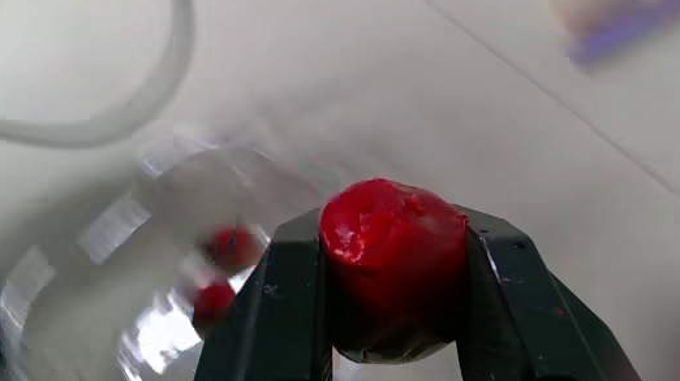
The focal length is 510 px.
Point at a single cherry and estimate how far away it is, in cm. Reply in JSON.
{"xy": [392, 259], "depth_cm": 7.3}
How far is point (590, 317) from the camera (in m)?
0.06
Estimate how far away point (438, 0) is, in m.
0.43
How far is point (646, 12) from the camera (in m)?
0.38
